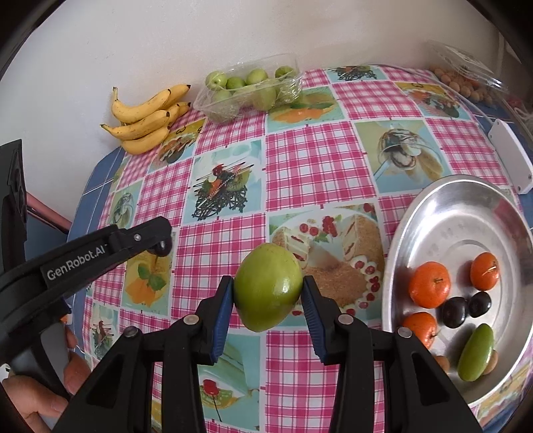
Q: What's the green fruit @ (269, 280)'s width (centimeters)? Number only.
A: 3.6
Q: Which of these two is further from the camera: the green fruit @ (269, 280), the green apple @ (217, 78)?
A: green apple
